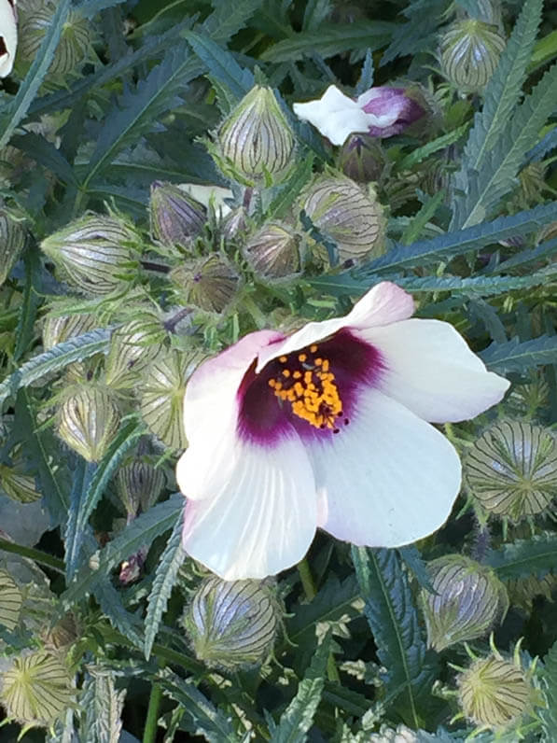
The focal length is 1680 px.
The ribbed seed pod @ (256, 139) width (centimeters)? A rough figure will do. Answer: Looks like 2 centimeters.
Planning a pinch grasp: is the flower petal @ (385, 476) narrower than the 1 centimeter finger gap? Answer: No.
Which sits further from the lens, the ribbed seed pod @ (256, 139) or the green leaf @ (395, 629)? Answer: Probably the green leaf.
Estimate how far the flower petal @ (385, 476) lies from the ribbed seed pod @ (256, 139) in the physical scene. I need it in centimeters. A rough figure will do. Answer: Best guess: 7 centimeters.
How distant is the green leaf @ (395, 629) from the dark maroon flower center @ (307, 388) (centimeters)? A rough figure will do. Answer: Best guess: 8 centimeters.
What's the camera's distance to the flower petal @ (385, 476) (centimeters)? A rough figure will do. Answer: About 34 centimeters from the camera.
